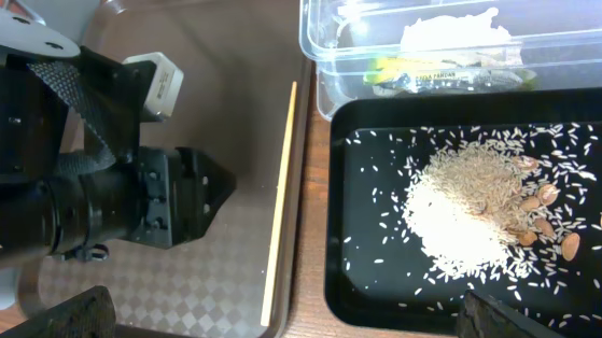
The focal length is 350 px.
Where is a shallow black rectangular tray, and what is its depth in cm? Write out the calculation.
Pixel: (368, 285)
Edges: (329, 220), (598, 220)
Size in pixels = 598 − 329 = 269 px
True size ≈ 20.9 cm
Distance = focal length × true size ÷ size in pixels = 350 × 20.9 ÷ 269 = 27.2 cm
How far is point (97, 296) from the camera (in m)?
0.089
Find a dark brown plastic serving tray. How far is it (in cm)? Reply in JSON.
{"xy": [187, 290], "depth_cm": 33.7}
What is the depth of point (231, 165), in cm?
35.9
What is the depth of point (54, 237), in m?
0.183
